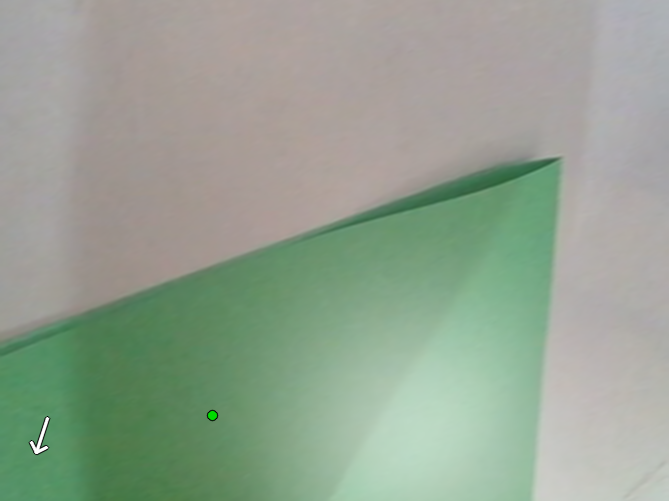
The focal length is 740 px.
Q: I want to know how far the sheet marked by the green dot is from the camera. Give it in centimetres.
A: It's roughly 8cm from the lens.
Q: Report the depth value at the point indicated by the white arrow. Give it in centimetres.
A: Maybe 7cm.
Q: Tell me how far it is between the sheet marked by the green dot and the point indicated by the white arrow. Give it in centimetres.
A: 2cm
